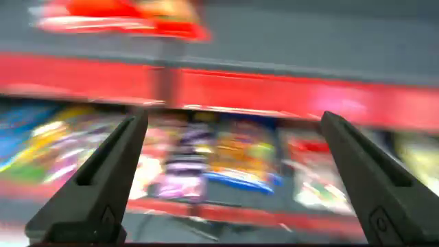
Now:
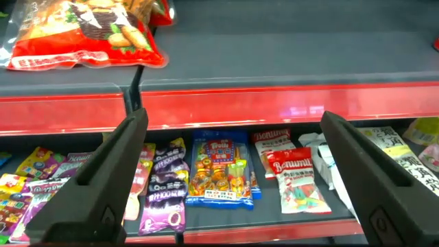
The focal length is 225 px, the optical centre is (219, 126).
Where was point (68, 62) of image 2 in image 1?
[107, 27]
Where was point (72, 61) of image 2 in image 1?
[110, 26]
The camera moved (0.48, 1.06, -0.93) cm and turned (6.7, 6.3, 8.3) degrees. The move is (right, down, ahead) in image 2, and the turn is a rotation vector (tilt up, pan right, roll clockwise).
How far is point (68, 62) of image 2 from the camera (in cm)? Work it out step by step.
Match in image 1: (107, 27)
Lens distortion: small
Without the rotation = (107, 27) rotated by (-6.7, -6.3, -8.3) degrees = (68, 71)
Shift in y = 71 - 62 = 9 px, too small to triangulate
Estimated depth ≈ 22.1 cm
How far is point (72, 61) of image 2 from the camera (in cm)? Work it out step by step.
Match in image 1: (110, 26)
Lens distortion: small
Without the rotation = (110, 26) rotated by (-6.7, -6.3, -8.3) degrees = (71, 69)
Shift in y = 69 - 61 = 8 px, too small to triangulate
Estimated depth ≈ 22.1 cm
